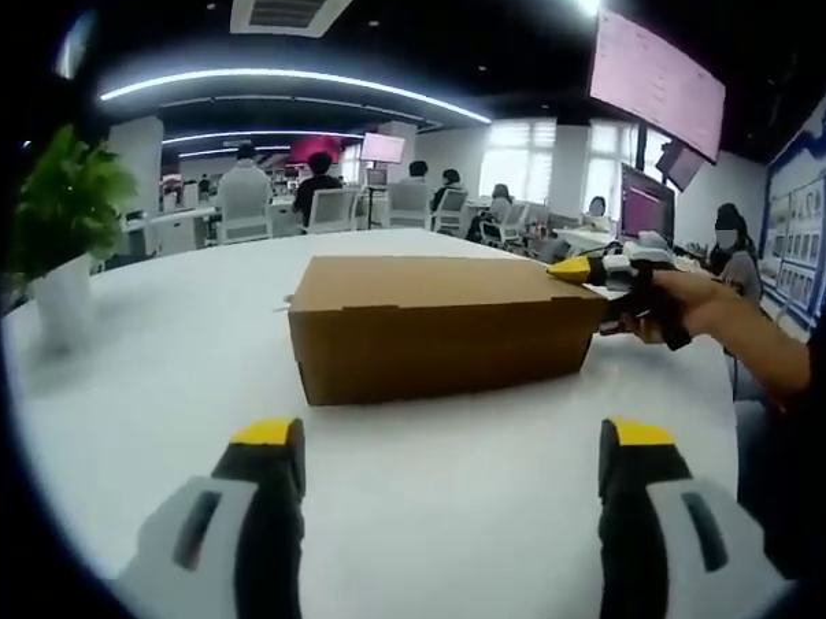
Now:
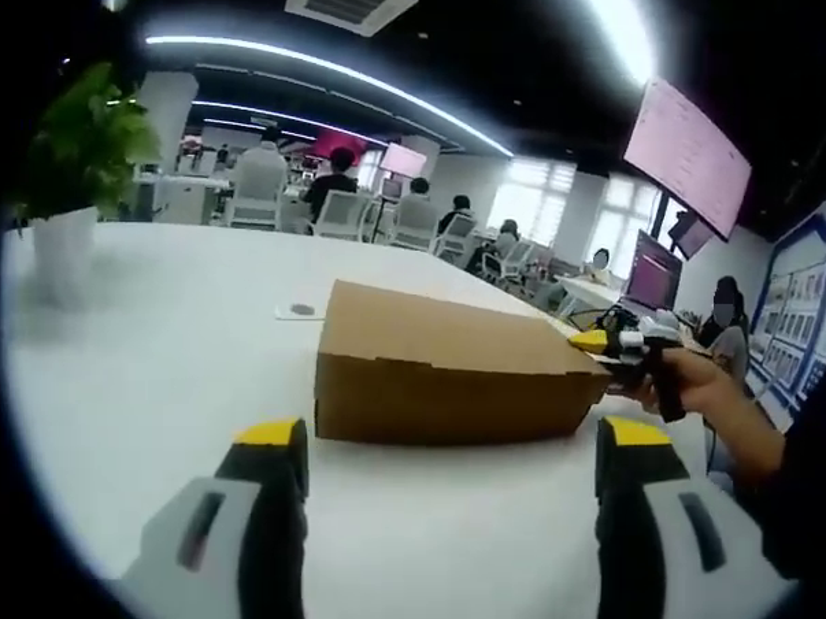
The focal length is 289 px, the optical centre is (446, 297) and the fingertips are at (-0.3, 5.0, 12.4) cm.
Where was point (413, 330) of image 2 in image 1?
[385, 282]
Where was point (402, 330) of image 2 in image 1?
[373, 283]
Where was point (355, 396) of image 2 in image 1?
[334, 352]
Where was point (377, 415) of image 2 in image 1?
[360, 370]
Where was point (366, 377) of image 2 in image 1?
[338, 329]
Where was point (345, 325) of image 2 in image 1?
[318, 288]
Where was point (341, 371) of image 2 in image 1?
[313, 327]
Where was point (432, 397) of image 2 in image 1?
[410, 342]
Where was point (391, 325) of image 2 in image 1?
[363, 281]
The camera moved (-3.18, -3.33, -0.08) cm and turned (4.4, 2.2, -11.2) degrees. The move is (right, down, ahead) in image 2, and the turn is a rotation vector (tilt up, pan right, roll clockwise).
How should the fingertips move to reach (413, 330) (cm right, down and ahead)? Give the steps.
Same point in image 1: (385, 282)
Lens distortion: small
Without the rotation = (385, 282) rotated by (-4.4, -2.2, 11.2) degrees = (375, 291)
Shift in y = 291 - 330 = -39 px
Pixels from centre = 291 - 297 = -6 px
Depth = (focal length × move down - pixels from centre × move ahead) / shift = (289 × (-3.33) - (-6) × (-0.08)) / (-39) = (-962.37 - 0.48) / (-39) = -962.85 / (-39) = 24.7 cm
Right of the camera = (x - centre x) × depth / focal length = (413 - 446) × 24.7 / 289 = -2.8 cm
Down from the camera = (y - centre y) × depth / focal length = (330 - 297) × 24.7 / 289 = 2.8 cm
Offset = (right, down, depth) - fingertips = (-2.8, 2.8, 24.7) - (-0.3, 5.0, 12.4) = (-2.5, -2.2, 12.3) cm
Between the fingers? no
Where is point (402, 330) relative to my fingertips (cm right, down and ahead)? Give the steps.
Same point in image 1: (373, 283)
Lens distortion: small
Without the rotation = (373, 283) rotated by (-4.4, -2.2, 11.2) degrees = (363, 290)
Shift in y = 290 - 330 = -40 px
Pixels from centre = 290 - 297 = -7 px
Depth = (focal length × move down - pixels from centre × move ahead) / shift = (289 × (-3.33) - (-7) × (-0.08)) / (-40) = (-962.37 - 0.56) / (-40) = -962.93 / (-40) = 24.1 cm
Right of the camera = (x - centre x) × depth / focal length = (402 - 446) × 24.1 / 289 = -3.7 cm
Down from the camera = (y - centre y) × depth / focal length = (330 - 297) × 24.1 / 289 = 2.8 cm
Offset = (right, down, depth) - fingertips = (-3.7, 2.8, 24.1) - (-0.3, 5.0, 12.4) = (-3.4, -2.2, 11.7) cm
Between the fingers? no
